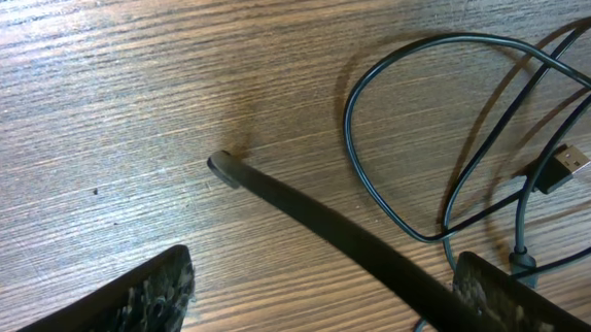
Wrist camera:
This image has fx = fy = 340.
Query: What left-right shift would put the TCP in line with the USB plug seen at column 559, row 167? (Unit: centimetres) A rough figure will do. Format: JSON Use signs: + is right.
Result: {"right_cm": 12}
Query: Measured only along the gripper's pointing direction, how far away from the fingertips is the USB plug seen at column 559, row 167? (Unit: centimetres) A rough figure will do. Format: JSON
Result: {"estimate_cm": 8}
